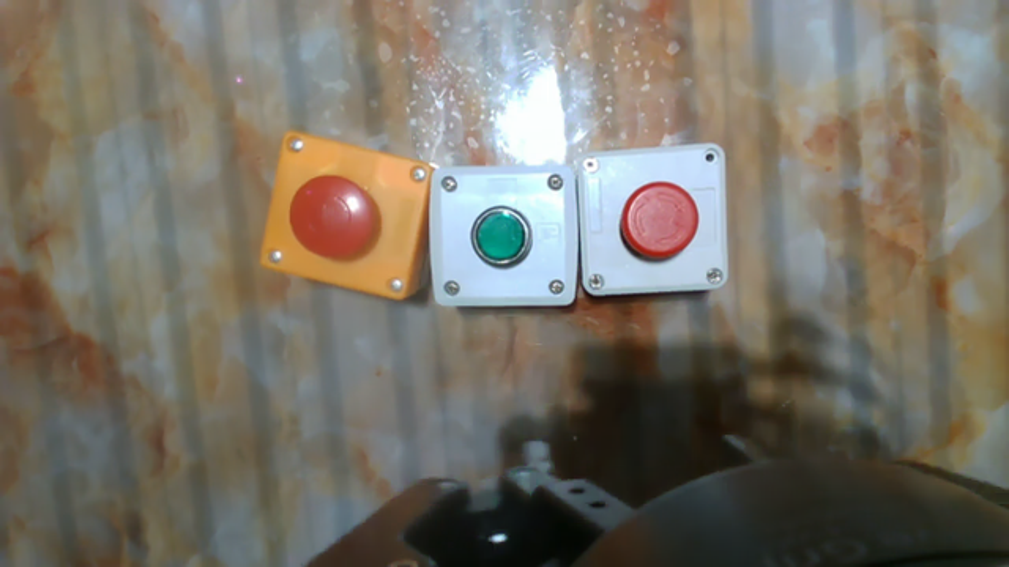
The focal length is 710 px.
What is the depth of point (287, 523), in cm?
45.0
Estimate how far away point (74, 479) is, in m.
0.454
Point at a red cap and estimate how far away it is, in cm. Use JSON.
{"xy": [659, 219], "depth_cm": 32.9}
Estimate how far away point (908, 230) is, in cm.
41.5
